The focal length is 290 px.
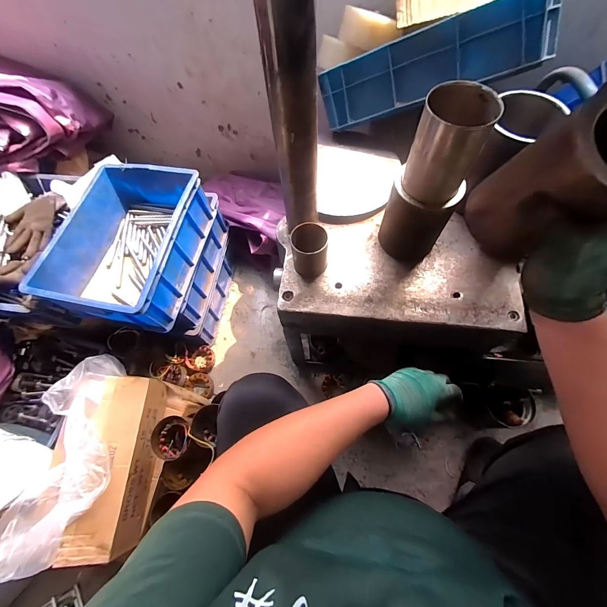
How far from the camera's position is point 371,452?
83.5 centimetres

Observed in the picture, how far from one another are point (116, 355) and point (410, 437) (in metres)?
0.84

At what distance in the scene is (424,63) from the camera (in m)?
0.58

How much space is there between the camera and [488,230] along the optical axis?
31.9 centimetres

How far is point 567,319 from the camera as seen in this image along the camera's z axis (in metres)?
0.28

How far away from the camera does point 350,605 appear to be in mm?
234

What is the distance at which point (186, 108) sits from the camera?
0.99 m

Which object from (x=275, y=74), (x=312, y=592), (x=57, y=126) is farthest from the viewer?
(x=57, y=126)

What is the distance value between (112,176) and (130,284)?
0.30m

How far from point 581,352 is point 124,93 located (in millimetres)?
1328

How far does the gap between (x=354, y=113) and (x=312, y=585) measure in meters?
0.80

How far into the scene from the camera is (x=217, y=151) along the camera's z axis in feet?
3.70

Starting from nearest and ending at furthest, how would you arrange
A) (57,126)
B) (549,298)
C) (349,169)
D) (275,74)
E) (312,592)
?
(312,592) → (549,298) → (275,74) → (349,169) → (57,126)

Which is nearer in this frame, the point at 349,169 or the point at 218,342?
the point at 349,169

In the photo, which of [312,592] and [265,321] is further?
[265,321]

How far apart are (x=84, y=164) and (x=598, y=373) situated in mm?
1295

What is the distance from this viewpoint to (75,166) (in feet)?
2.98

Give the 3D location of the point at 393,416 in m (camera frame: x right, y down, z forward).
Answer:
(0.140, 0.175, 0.455)

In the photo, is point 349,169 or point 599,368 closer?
point 599,368

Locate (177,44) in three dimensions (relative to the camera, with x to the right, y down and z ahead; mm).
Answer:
(-358, -738, 834)

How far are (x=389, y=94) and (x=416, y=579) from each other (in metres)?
0.80

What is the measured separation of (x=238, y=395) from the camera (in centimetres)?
49.6

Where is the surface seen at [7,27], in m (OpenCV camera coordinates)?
(-0.832, -0.775, 0.822)
